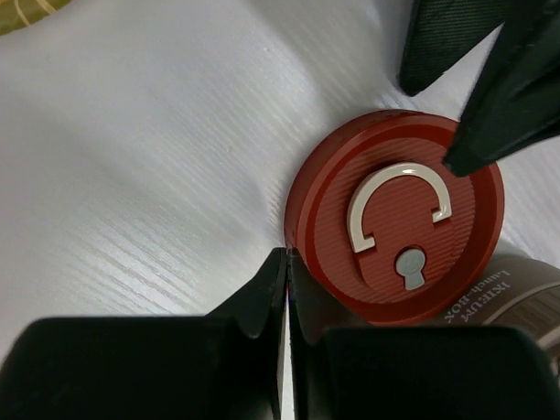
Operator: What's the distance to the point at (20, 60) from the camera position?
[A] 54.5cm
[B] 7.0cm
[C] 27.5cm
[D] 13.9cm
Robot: D
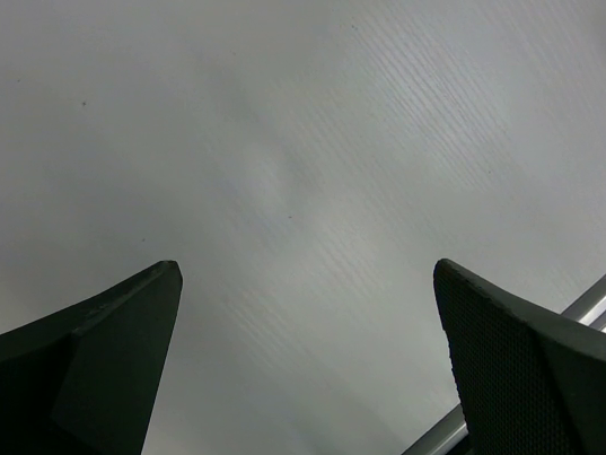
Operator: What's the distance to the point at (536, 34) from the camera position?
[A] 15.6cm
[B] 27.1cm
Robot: B
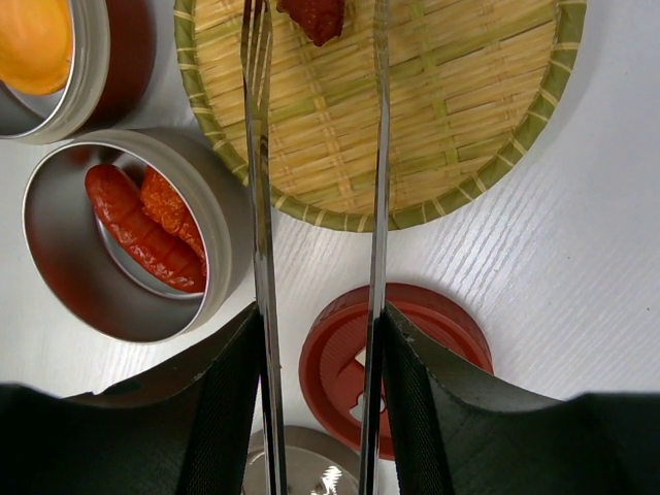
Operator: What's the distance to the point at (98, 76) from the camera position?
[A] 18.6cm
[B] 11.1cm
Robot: A
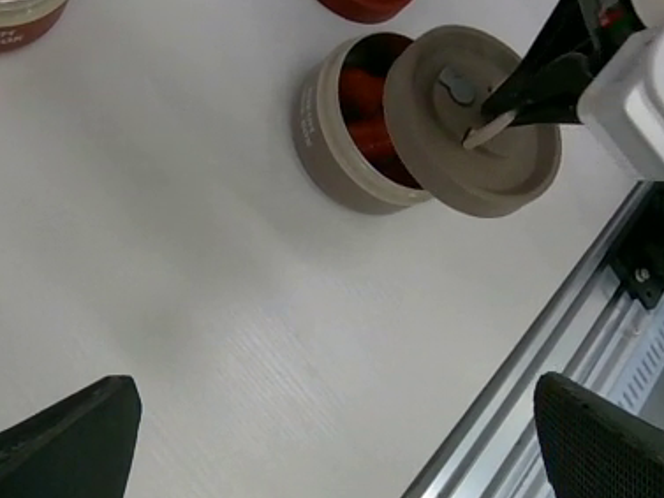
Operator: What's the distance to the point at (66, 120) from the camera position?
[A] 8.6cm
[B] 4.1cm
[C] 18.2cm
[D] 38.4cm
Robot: D
